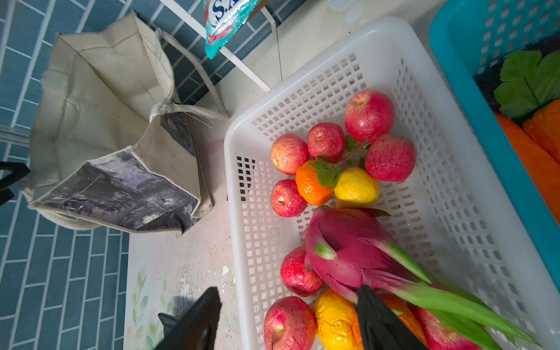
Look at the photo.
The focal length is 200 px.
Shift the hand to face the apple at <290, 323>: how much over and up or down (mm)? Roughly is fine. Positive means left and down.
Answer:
(-8, 138)
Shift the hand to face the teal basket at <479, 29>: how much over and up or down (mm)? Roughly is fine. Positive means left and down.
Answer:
(-185, -125)
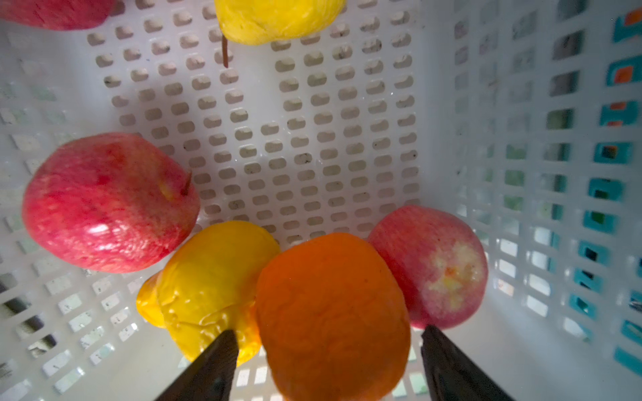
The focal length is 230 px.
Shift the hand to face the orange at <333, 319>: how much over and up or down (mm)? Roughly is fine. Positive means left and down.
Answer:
(-3, -25)
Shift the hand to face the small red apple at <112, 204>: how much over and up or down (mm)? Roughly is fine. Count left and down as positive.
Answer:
(80, -51)
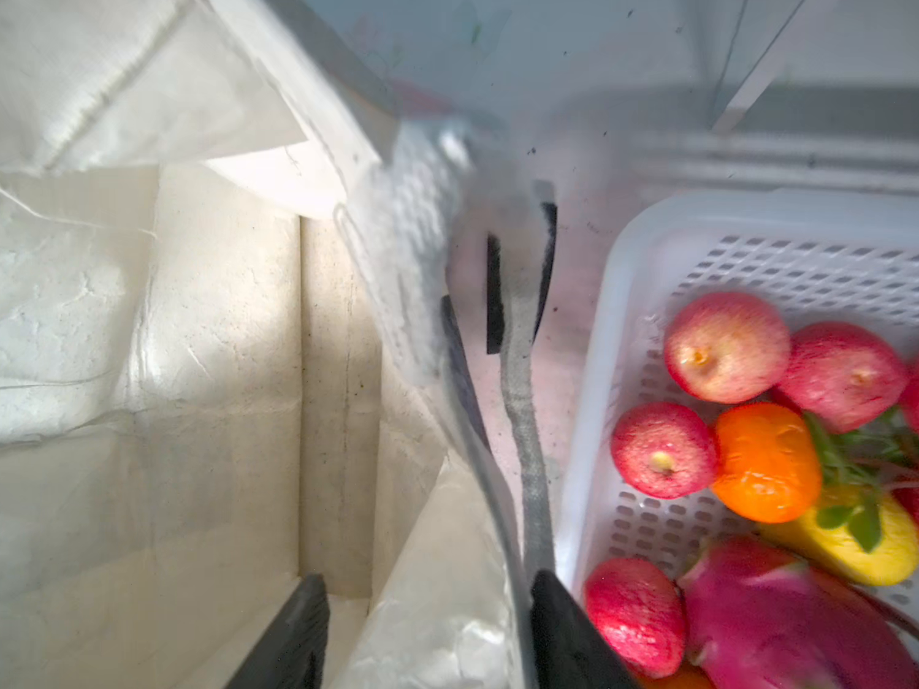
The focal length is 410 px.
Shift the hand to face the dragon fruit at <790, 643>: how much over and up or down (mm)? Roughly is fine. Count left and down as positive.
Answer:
(-178, 115)
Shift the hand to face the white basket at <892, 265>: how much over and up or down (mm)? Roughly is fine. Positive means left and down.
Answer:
(-217, -38)
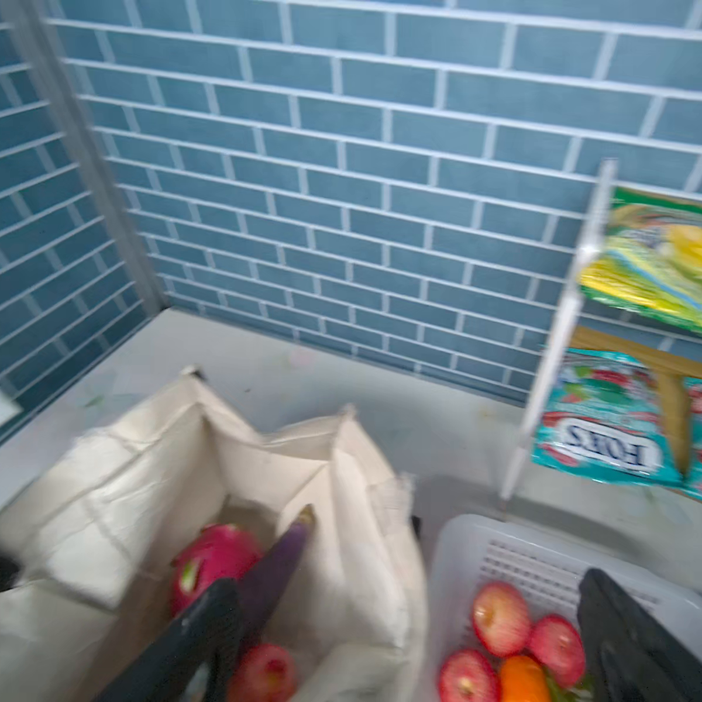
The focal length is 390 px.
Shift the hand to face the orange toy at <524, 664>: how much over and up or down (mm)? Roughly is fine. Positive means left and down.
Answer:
(-116, 309)
